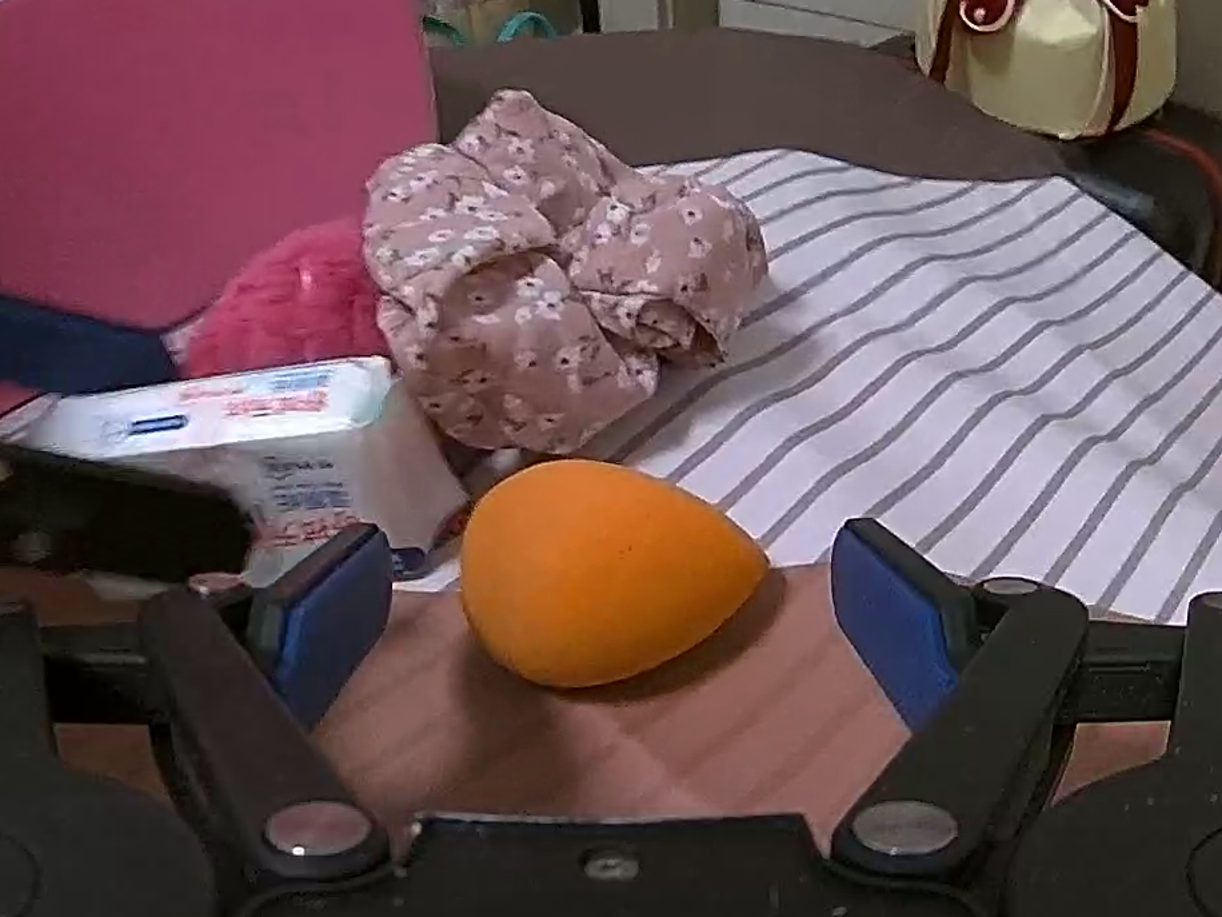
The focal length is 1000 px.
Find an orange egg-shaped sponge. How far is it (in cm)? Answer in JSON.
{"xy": [598, 575], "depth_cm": 15.7}
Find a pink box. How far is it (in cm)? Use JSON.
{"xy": [191, 70], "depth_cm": 25.0}
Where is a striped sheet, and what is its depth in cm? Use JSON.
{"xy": [991, 371], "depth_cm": 24.2}
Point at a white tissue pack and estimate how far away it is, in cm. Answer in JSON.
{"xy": [324, 449], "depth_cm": 17.4}
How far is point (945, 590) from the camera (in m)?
0.10
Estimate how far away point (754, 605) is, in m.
0.18
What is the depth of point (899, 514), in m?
0.20
